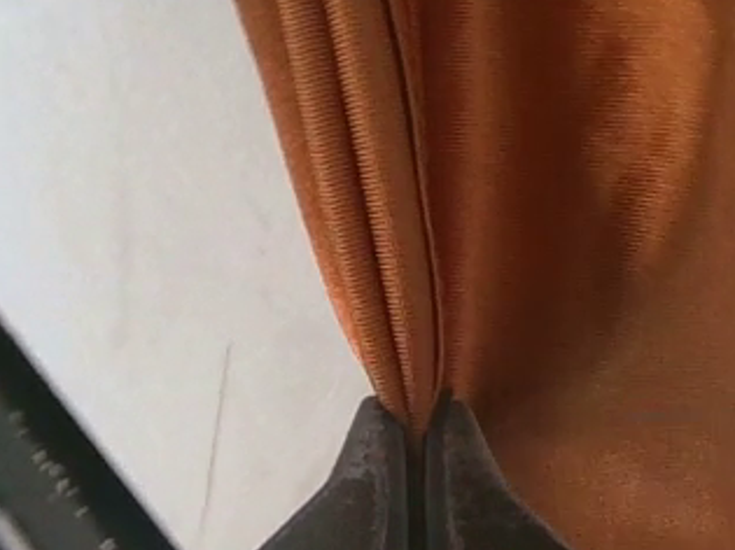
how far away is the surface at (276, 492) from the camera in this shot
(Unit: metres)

Roughly 0.241 metres

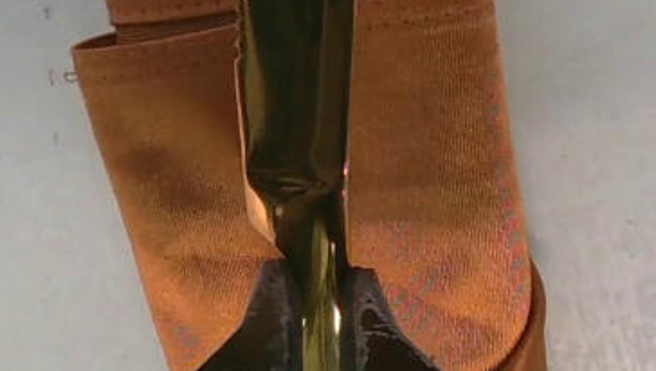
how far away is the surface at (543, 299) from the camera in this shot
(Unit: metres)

Roughly 0.169 metres

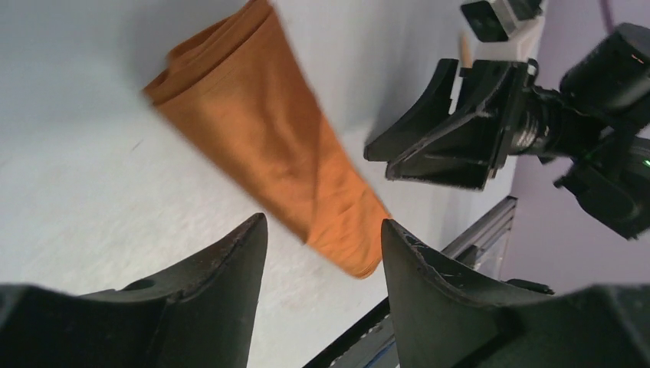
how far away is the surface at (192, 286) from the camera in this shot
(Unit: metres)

Roughly 0.073 metres

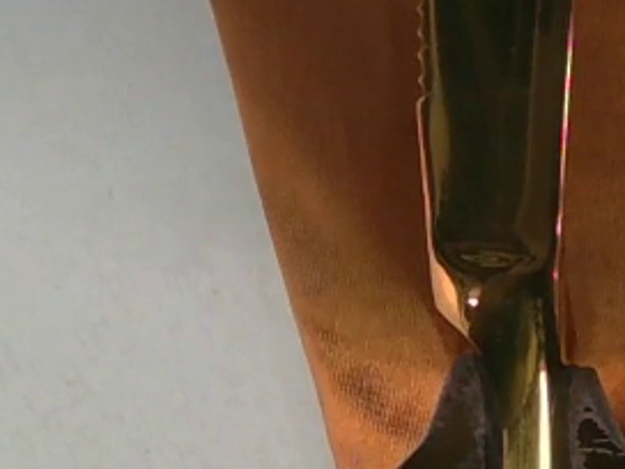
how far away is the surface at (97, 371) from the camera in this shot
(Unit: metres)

Roughly 0.199 metres

